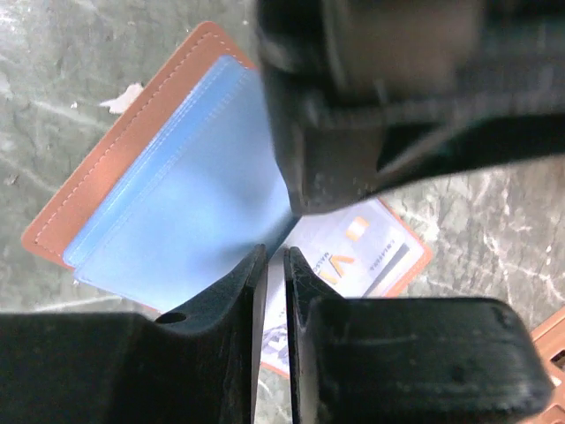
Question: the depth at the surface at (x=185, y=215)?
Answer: 134 mm

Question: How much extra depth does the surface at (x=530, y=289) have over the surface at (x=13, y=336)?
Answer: 203 mm

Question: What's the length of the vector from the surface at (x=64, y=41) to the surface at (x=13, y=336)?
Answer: 116 mm

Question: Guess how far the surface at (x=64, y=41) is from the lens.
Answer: 113 mm

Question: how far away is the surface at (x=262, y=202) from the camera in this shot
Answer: 141 mm

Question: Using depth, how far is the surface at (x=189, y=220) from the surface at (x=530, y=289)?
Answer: 233 mm

